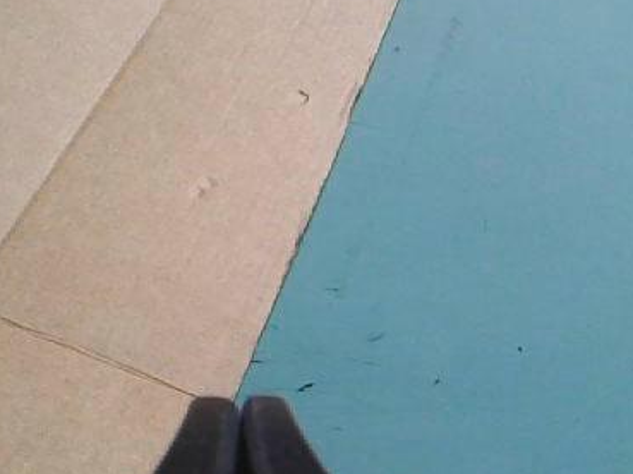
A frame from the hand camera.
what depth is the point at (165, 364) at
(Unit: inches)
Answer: 10.6 in
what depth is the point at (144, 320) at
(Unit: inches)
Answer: 11.0 in
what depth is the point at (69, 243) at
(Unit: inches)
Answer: 11.4 in
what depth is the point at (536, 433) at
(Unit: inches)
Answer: 11.2 in
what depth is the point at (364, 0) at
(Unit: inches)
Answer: 16.1 in
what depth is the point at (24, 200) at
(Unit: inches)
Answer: 11.7 in
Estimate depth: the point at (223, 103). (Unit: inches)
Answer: 13.5 in
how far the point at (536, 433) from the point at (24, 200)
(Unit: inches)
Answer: 7.6 in
